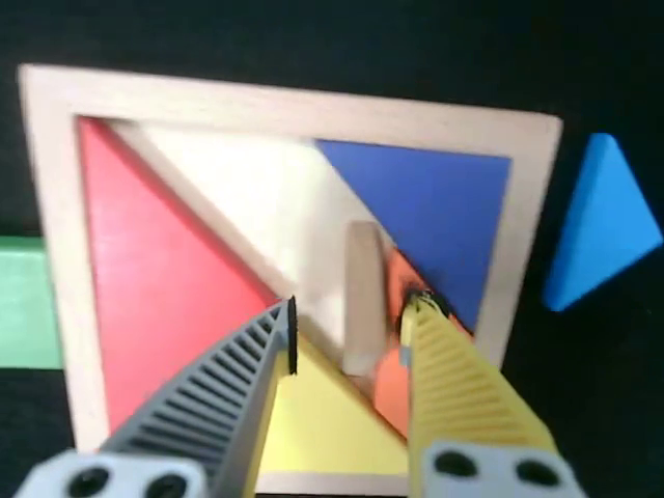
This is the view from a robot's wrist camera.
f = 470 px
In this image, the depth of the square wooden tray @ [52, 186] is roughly 10.9 centimeters.
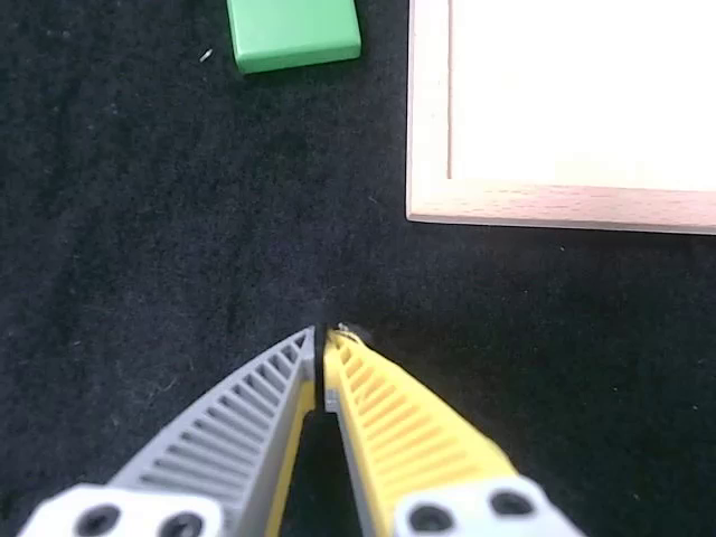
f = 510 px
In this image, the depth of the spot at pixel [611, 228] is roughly 14.3 centimeters.
